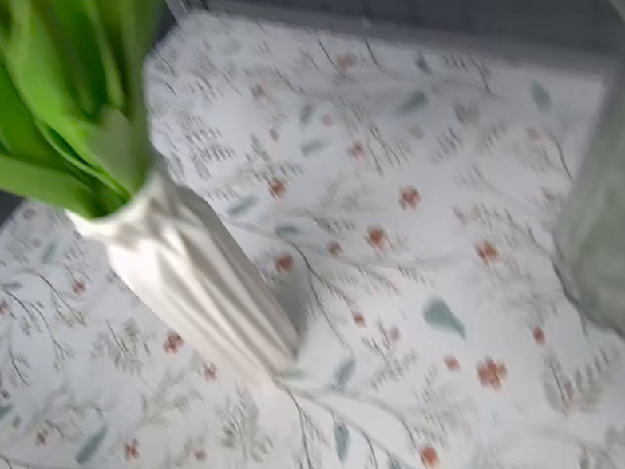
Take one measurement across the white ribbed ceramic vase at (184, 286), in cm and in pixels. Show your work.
Actual size ≈ 5.4 cm
Edge pixels: (156, 312), (235, 242)
Size in the image = √((235 − 156)² + (312 − 242)²) = 106 px
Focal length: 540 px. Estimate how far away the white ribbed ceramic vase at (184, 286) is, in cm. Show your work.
Depth = focal length × actual size / size in the image = 540 × 5.4 / 106 = 27.5 cm
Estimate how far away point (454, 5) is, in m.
0.488
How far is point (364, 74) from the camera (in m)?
0.509
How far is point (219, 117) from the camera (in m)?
0.552
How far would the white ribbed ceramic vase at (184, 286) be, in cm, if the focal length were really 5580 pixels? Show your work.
Depth = focal length × actual size / size in the image = 5580 × 5.4 / 106 = 284.3 cm
